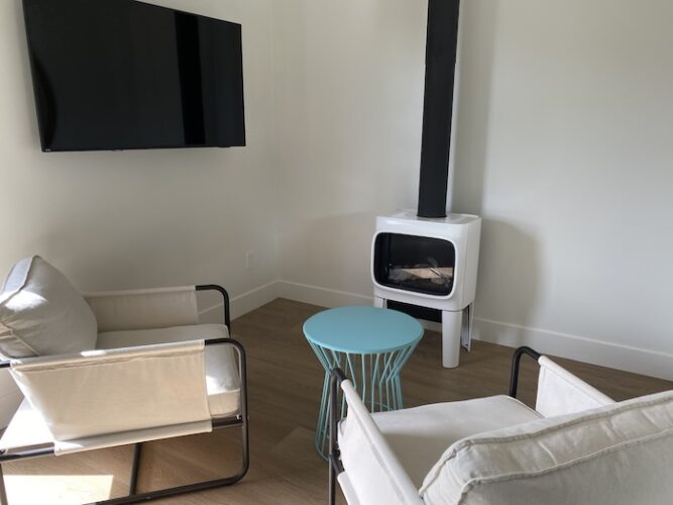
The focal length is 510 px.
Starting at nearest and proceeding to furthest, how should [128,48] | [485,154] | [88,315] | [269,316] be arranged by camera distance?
[88,315], [128,48], [485,154], [269,316]

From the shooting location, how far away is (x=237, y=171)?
3484 millimetres

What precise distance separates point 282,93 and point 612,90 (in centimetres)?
213

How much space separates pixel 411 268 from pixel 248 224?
125 cm

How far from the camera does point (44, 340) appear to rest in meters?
1.71

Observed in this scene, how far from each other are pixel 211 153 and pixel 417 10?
155 cm

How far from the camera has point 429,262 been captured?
10.1 ft

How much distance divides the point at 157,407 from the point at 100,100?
1.47 m

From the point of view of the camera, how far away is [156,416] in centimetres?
181

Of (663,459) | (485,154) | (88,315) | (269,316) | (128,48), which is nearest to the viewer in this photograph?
(663,459)

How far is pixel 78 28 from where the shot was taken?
2.25 meters

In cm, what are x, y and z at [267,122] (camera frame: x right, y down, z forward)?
(-50, -94, 369)

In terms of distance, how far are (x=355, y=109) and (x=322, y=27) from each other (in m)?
0.60

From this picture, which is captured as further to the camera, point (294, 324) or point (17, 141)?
point (294, 324)

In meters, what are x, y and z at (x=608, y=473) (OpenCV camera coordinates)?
(0.48, 0.39, 0.90)

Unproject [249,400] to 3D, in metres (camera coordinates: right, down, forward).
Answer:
(-0.45, 0.76, 2.62)

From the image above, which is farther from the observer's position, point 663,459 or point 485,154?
point 485,154

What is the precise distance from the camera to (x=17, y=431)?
1.77 m

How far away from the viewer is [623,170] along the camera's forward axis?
276 cm

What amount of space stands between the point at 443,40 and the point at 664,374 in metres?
2.23

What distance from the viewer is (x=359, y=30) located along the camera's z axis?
3.33 m

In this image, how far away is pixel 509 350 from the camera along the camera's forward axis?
3.20 meters

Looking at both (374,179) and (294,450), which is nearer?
(294,450)
